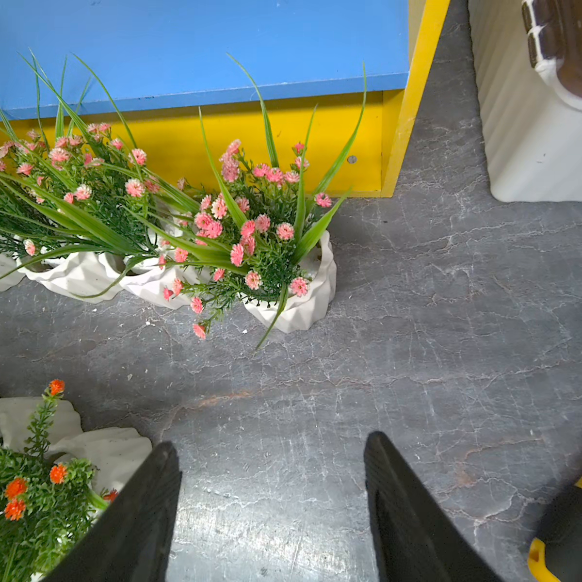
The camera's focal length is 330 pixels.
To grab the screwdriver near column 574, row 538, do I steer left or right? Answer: Right
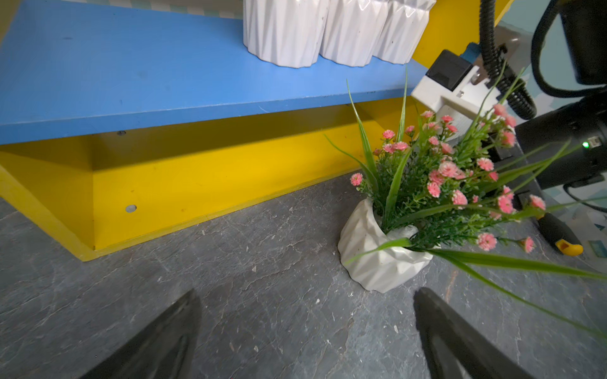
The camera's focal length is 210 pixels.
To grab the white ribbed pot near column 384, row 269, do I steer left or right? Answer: Right
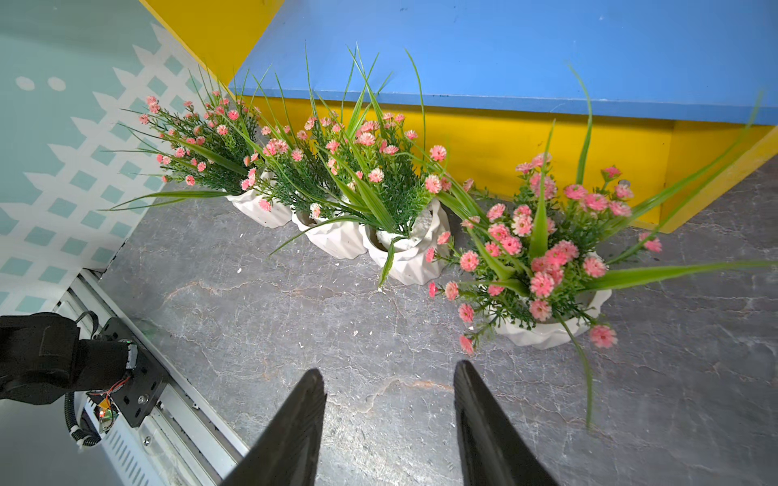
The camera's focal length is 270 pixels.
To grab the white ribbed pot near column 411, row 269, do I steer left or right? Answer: Right
